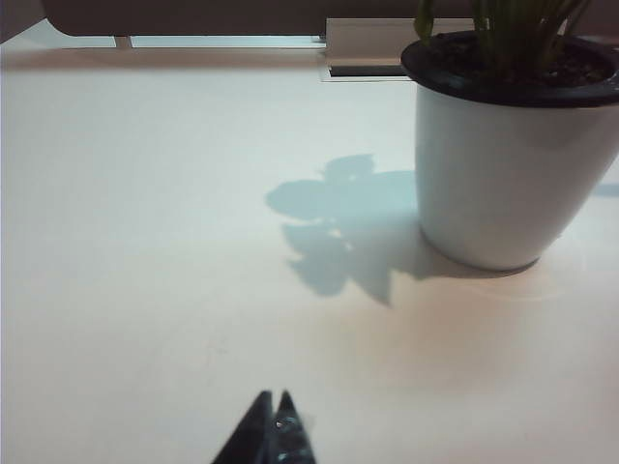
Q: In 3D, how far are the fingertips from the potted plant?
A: 7.4 in in a straight line.
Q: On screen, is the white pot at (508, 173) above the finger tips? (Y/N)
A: Y.
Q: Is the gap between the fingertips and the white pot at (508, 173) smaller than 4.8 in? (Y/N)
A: N.
